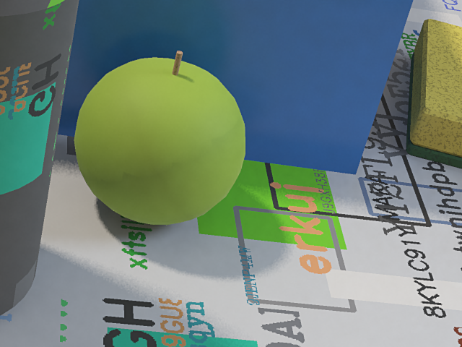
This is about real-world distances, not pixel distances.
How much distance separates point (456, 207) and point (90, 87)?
183 millimetres

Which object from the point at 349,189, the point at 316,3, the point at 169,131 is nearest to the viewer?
the point at 169,131

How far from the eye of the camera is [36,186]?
428mm

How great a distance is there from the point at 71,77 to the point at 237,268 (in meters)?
0.12

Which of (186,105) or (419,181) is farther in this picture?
(419,181)

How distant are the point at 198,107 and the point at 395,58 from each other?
0.24 metres

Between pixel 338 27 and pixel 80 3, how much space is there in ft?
0.37

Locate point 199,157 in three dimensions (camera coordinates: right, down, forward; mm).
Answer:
(-12, -6, 487)

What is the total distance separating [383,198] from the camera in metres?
0.58

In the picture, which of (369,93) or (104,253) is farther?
(369,93)

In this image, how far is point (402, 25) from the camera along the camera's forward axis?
1.787 ft

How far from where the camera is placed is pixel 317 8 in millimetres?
536

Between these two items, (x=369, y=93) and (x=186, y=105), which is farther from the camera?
(x=369, y=93)

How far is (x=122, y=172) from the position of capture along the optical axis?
48.6 centimetres

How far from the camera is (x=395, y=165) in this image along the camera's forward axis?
1.985 feet

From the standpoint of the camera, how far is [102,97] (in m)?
0.49

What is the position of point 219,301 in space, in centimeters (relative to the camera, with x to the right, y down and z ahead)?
(-0.5, 5.1, 49.2)

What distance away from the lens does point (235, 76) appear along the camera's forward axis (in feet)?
1.82

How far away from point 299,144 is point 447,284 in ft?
0.32

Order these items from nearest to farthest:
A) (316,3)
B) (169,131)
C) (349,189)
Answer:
(169,131)
(316,3)
(349,189)

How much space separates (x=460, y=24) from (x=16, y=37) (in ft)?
1.43

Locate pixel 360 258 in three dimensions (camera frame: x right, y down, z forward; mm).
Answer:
(57, 37, 536)

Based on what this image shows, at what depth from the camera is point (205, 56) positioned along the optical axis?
0.55 metres
